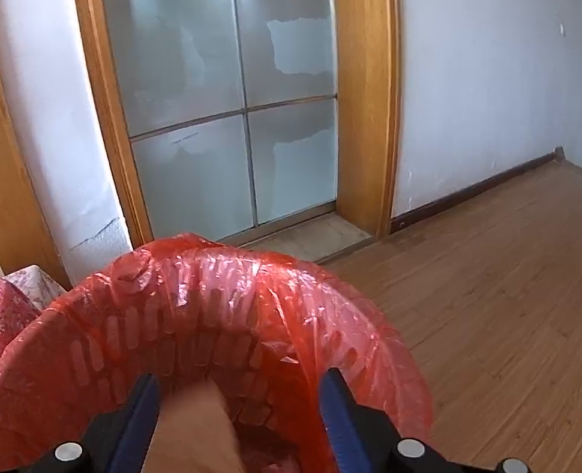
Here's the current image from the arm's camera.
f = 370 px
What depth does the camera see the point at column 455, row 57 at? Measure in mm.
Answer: 1398 millimetres
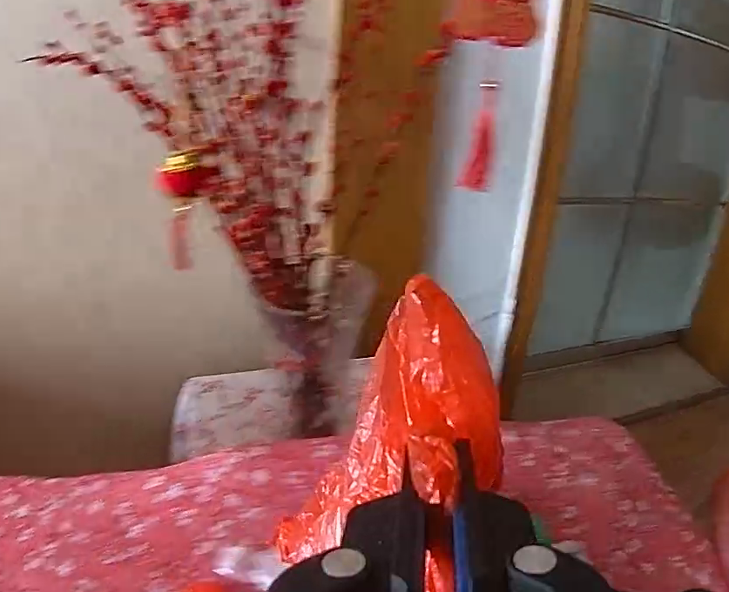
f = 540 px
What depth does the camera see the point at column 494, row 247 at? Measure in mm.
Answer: 964 millimetres
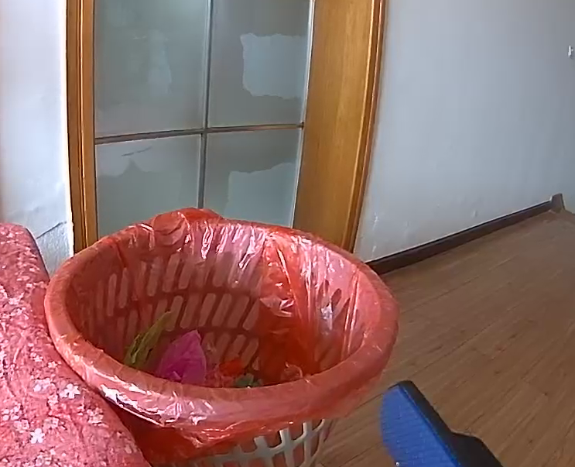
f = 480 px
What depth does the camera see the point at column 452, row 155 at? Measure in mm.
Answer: 2075 millimetres
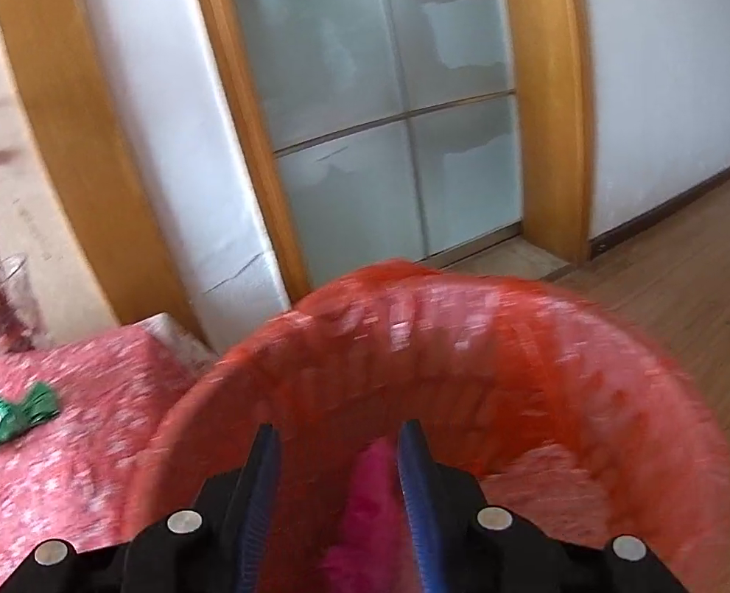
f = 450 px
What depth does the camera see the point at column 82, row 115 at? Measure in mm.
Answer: 639 millimetres
